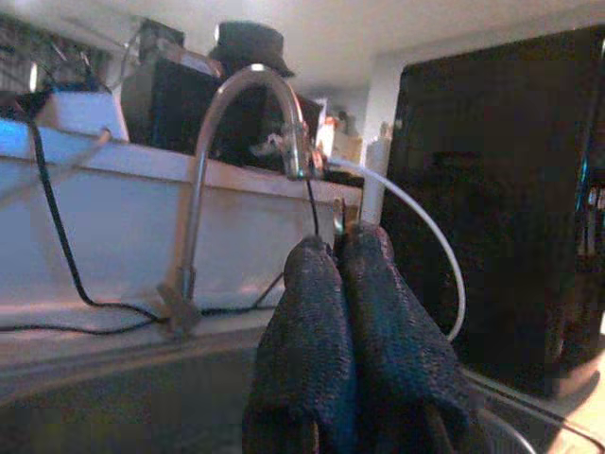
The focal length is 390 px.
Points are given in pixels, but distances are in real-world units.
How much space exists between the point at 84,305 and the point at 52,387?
0.390 ft

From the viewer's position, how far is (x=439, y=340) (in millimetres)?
63

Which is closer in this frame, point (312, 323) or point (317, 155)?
point (312, 323)

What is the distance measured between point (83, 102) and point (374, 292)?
44.0 cm

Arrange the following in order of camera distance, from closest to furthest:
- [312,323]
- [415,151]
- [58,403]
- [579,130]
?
[312,323]
[58,403]
[579,130]
[415,151]

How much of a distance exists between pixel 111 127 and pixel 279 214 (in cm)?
30.3

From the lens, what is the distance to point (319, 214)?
723 mm

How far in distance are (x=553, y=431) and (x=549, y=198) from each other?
0.880ft

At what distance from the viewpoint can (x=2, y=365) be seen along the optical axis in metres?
0.373

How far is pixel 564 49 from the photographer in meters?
0.462

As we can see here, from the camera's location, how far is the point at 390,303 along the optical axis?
6.8 cm

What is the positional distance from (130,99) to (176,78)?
101mm

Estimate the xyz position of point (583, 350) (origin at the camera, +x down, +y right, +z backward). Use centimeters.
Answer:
(16.9, 37.6, -51.8)

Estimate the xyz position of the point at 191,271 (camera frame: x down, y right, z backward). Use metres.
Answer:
(0.059, -0.150, -0.499)

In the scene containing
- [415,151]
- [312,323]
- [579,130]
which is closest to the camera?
[312,323]

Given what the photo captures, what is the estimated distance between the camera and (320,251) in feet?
0.284

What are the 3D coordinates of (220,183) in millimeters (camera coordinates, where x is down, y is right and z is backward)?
(-61, -120, -539)

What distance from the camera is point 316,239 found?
9.4 centimetres

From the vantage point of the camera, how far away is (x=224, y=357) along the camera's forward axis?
496mm

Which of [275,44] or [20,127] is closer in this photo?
[20,127]

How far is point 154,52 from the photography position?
0.572 m

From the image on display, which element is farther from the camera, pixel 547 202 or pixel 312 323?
pixel 547 202

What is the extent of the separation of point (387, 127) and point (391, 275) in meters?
0.620
